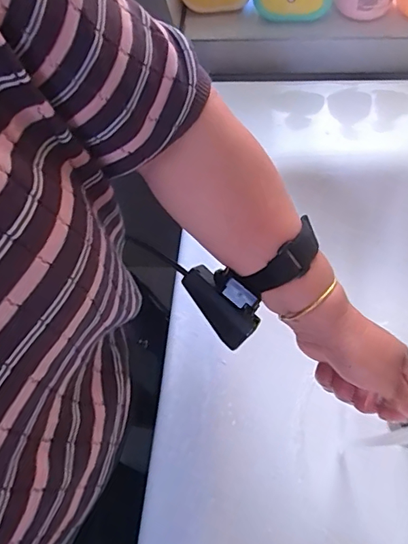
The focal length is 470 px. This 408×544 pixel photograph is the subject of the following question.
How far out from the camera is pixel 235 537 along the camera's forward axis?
1.555ft

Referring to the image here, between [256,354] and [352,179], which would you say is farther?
[352,179]

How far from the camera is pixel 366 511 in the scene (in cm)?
54.4

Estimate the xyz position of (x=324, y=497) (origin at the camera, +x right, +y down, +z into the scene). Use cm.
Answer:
(13.6, 24.2, 54.1)

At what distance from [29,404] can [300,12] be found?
1.691 ft

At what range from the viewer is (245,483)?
19.48 inches

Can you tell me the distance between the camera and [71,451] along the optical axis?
0.313 m

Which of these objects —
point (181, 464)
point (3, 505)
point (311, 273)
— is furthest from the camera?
point (181, 464)

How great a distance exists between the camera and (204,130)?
12.61 inches

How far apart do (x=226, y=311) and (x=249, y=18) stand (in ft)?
1.387

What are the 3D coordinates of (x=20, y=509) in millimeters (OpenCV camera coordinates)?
(-89, 116, 274)

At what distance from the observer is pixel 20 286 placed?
241 millimetres

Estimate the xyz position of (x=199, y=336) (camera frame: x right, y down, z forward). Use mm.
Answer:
(-1, 63, 503)

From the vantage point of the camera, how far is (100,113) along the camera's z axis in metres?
0.275

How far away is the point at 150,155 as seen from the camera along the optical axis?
308mm

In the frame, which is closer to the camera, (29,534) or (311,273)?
(29,534)

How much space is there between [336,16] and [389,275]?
1.135 feet

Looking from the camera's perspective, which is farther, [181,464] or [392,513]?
[392,513]

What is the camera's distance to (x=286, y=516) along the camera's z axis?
51.6cm

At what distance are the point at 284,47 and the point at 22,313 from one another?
497 millimetres

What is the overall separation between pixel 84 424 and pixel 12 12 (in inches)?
9.56

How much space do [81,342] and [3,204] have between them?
4.18 inches

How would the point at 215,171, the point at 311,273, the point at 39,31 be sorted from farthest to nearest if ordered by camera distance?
1. the point at 311,273
2. the point at 215,171
3. the point at 39,31
